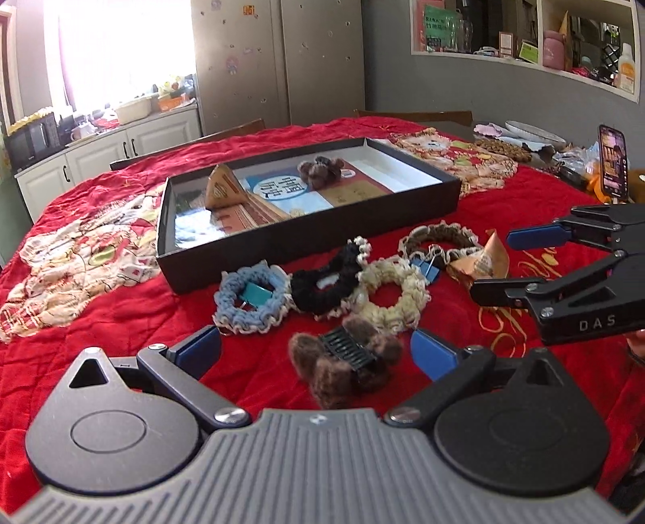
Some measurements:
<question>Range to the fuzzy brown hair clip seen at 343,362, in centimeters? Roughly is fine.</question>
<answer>15 cm</answer>
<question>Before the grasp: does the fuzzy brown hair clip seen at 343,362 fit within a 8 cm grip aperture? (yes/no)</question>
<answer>yes</answer>
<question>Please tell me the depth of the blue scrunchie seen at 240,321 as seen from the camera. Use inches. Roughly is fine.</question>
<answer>8 in</answer>
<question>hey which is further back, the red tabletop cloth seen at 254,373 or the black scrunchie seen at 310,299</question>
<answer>the black scrunchie</answer>
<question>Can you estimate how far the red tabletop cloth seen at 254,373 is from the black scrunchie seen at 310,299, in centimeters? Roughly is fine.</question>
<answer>6 cm</answer>
